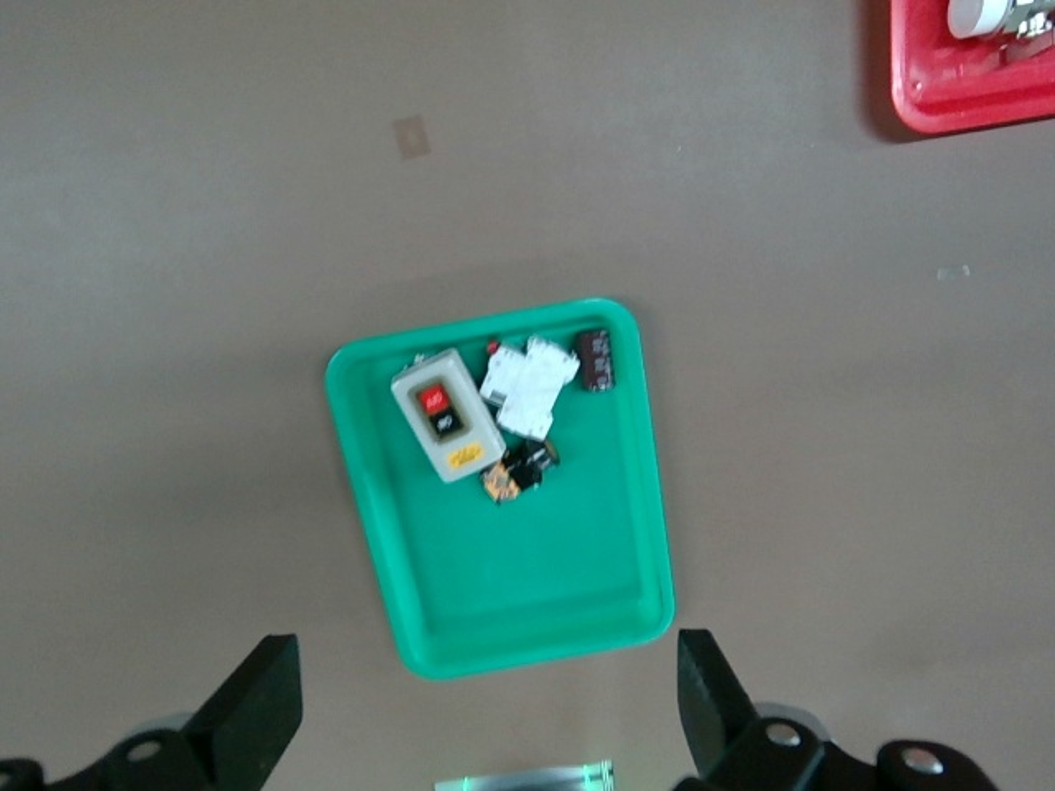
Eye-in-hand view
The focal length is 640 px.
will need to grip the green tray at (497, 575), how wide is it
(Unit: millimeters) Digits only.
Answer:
267
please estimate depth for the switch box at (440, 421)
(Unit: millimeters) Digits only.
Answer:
518
